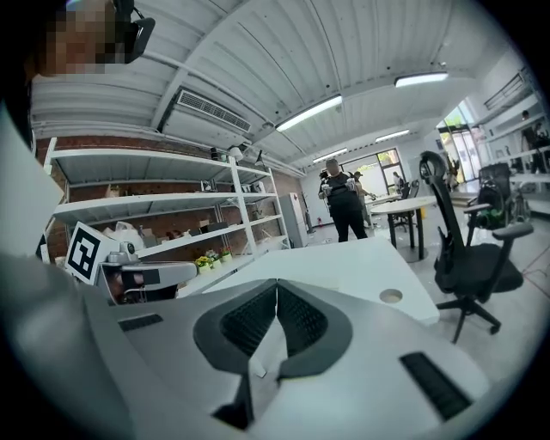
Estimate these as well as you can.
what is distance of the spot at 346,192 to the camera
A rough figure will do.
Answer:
About 1.7 m.
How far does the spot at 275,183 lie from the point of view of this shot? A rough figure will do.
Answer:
About 4.1 m.
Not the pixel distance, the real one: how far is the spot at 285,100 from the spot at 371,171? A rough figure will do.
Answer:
About 4.8 m.
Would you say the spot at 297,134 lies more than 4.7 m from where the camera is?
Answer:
No.
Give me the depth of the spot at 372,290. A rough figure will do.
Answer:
About 0.3 m.
